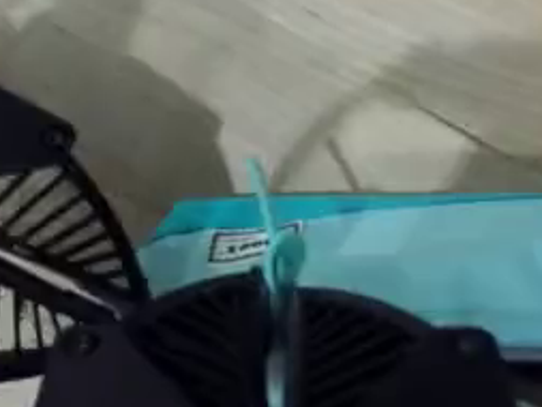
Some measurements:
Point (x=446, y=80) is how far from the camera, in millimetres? 302
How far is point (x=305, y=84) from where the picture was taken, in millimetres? 313
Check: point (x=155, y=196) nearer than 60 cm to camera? yes
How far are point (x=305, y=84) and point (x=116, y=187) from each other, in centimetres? 9.1
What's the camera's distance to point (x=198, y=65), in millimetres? 320
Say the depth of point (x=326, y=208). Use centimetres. 29.9
